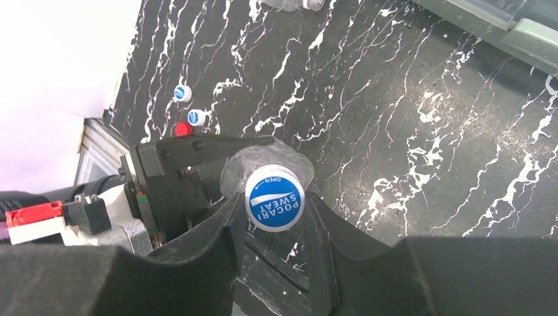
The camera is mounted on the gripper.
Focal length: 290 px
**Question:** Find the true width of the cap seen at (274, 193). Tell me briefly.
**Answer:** Looks like 0.027 metres.

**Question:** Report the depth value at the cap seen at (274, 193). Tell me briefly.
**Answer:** Approximately 0.130 metres.

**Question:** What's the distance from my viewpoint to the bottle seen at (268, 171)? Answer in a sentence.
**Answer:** Its depth is about 0.132 metres.

